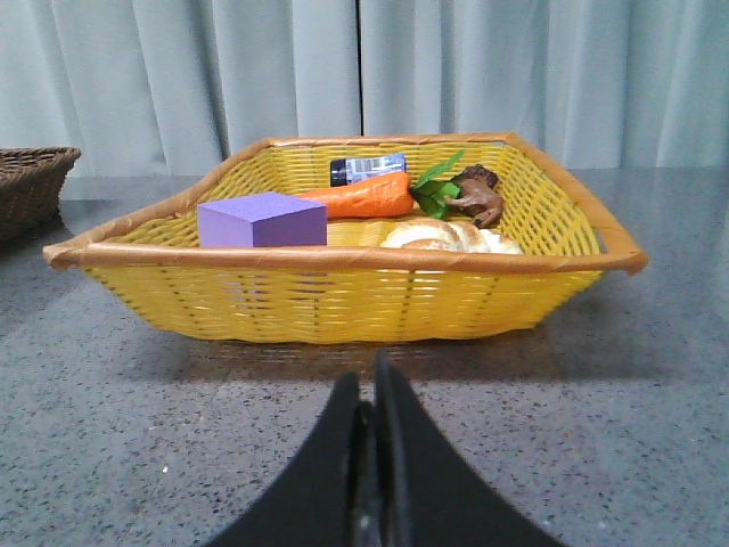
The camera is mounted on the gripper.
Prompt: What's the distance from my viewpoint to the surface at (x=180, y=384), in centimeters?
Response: 31 centimeters.

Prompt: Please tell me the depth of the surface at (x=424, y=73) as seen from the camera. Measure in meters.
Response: 0.71 meters.

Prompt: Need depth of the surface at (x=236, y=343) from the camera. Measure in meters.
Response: 0.35 meters.

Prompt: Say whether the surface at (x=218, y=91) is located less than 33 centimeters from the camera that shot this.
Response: Nope.

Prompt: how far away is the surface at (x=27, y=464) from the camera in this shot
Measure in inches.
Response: 10 inches.

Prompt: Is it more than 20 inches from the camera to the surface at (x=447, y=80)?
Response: Yep.

